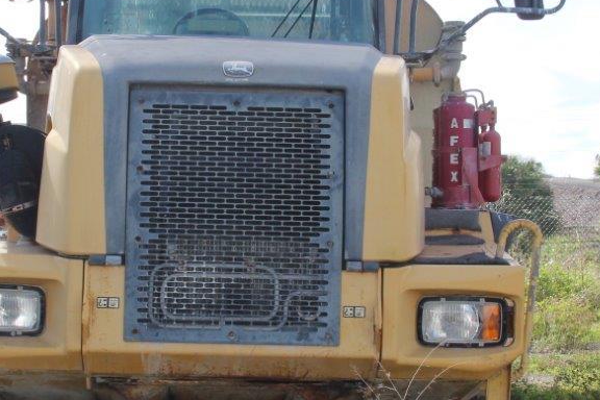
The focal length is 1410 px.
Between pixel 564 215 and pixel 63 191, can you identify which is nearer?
pixel 63 191

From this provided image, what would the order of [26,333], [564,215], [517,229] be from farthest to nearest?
[564,215], [517,229], [26,333]

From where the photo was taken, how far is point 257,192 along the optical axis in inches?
217

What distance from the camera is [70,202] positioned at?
546 centimetres

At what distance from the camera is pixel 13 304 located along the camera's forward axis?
5.47 m

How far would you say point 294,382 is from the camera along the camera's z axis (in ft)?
18.3

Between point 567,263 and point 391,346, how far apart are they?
48.7 ft

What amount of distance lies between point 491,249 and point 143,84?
1.79 m

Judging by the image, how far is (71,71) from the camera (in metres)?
5.64

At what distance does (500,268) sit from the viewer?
5.58 meters

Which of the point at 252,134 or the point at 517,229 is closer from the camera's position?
the point at 252,134

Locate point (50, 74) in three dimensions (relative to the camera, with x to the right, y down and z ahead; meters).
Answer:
(-1.27, -0.64, 7.14)

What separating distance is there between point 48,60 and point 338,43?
60.5 inches

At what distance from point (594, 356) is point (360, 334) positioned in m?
7.48

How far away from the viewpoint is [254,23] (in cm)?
687

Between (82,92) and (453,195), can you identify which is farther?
(453,195)

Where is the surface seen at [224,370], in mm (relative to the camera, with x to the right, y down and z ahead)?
(-293, 659, 5461)

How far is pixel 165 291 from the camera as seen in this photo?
5.46 m

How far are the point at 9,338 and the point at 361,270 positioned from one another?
4.57ft

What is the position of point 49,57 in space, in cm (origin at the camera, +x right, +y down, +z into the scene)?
(-125, -71, 700)

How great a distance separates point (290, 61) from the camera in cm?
566

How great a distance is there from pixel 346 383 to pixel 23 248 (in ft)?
4.67

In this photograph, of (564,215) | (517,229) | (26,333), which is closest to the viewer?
(26,333)
